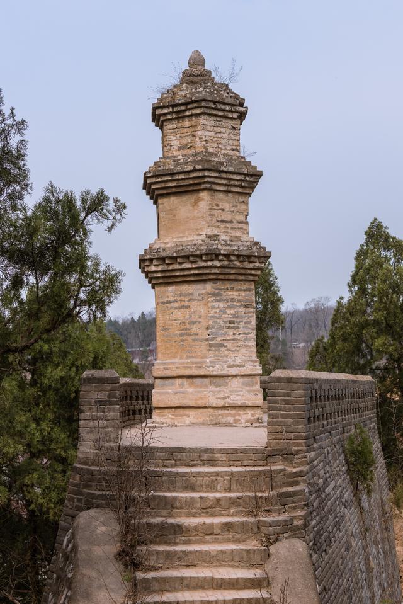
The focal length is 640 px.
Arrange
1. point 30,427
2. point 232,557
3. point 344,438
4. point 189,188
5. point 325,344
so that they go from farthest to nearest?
1. point 325,344
2. point 30,427
3. point 189,188
4. point 344,438
5. point 232,557

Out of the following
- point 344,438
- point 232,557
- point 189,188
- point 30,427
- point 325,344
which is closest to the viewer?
point 232,557

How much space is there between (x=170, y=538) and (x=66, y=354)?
9.29 m

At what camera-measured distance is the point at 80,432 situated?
7484 mm

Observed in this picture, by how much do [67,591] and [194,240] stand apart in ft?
22.0

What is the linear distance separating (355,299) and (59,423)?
10613 mm

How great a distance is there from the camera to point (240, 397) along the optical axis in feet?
37.1

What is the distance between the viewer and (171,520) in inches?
265

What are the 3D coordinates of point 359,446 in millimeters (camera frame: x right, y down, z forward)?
(2471, 2268, 10039)

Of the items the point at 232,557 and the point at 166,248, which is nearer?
the point at 232,557

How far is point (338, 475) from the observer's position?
9000 millimetres

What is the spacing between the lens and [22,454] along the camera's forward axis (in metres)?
14.6

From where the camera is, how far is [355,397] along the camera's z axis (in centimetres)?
1118

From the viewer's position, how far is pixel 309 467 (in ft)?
24.4

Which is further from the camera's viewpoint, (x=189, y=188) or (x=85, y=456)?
(x=189, y=188)

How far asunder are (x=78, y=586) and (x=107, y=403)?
6.88ft

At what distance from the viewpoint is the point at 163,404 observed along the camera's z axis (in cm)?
1135

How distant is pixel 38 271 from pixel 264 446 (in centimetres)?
528

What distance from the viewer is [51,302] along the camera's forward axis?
34.9 feet

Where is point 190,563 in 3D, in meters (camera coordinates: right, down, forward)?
(-0.11, 2.61, 6.39)

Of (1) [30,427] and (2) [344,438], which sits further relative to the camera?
(1) [30,427]

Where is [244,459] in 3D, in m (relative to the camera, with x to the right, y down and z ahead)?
(0.49, 1.79, 7.30)

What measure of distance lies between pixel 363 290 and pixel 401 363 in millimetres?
2642
